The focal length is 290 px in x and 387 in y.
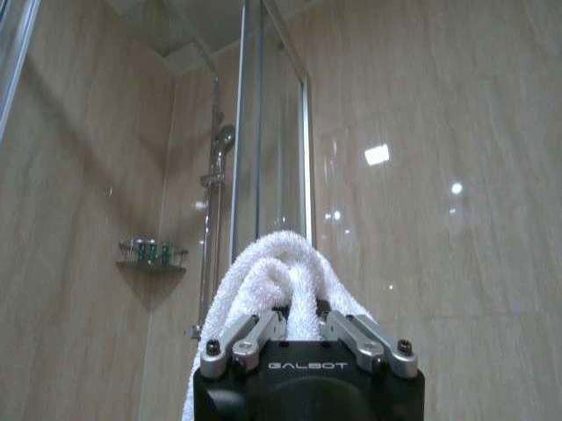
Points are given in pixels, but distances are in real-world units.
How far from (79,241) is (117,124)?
1.564ft

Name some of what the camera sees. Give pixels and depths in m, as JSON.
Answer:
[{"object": "towel", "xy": [278, 273], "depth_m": 0.186}]

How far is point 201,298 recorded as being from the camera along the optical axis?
1297mm

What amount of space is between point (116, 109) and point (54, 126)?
304 millimetres

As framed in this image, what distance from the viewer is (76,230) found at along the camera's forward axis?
1.172m

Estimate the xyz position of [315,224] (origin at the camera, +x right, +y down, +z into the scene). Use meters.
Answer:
(0.132, 0.029, 1.146)

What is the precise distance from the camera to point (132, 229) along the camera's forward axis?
4.593 ft

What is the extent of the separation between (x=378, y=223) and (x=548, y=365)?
1.760ft

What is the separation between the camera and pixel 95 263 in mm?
1222

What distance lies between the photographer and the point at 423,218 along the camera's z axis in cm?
97.7

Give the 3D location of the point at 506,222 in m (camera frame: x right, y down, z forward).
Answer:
(0.688, 0.017, 0.868)

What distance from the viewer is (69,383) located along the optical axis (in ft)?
3.554

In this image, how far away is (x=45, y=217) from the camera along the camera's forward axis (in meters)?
1.080

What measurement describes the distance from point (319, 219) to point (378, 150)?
307 millimetres

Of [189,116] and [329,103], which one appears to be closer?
[329,103]

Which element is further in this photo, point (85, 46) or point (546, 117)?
point (85, 46)

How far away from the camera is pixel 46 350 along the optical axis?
103.4 centimetres

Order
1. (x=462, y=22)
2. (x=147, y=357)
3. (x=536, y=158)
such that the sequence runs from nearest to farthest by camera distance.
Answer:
(x=536, y=158)
(x=462, y=22)
(x=147, y=357)
